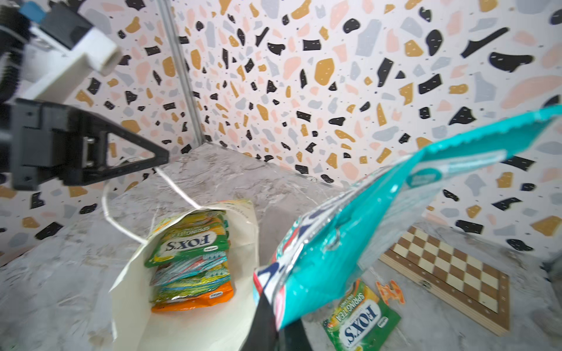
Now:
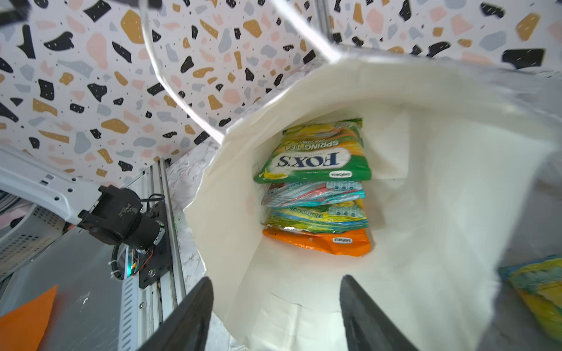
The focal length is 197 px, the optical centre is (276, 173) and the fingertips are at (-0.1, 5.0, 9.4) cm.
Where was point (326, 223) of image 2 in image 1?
[204, 285]
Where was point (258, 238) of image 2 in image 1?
[148, 315]
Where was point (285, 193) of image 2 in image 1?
[172, 270]
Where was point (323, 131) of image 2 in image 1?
[199, 220]
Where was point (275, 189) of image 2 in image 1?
[162, 269]
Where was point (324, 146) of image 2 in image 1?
[200, 231]
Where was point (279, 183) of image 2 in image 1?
[166, 264]
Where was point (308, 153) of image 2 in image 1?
[189, 237]
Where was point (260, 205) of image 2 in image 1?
[148, 286]
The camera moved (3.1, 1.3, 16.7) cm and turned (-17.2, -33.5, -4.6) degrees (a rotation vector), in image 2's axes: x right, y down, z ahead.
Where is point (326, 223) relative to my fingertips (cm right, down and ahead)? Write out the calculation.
Same point in image 1: (204, 285)
Lens distortion: small, but non-square pixels can throw off triangulation
Depth by eye: about 24.4 cm
Right of the camera: about 6.2 cm
Down from the camera: about 5.8 cm
Offset = (right, down, depth) - fingertips = (6.2, 5.8, 24.4) - (-0.1, 5.0, 9.4) = (6.3, 0.8, 15.0) cm
If I closed now, would that point be between the fingertips? no
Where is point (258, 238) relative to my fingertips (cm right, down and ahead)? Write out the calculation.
Same point in image 1: (148, 315)
Lens distortion: small
Corrected for the turn = (148, 315) rotated by (17.2, 33.5, 4.6) degrees = (279, 221)
Disparity in x = 279 - 258 = 21 px
Pixels from centre = 279 - 276 = 3 px
Depth = (focal length * move right - pixels from centre * move ahead) / disparity = (197 * 3.1 - 3 * 16.7) / 21 = (610.7 - 50.1) / 21 = 560.6 / 21 = 26.7 cm
Right of the camera: about -2.4 cm
Down from the camera: about 8.2 cm
Offset = (right, down, depth) - fingertips = (-2.4, 8.2, 26.7) - (-0.1, 5.0, 9.4) = (-2.3, 3.2, 17.3) cm
If I closed now, would that point be between the fingertips? no
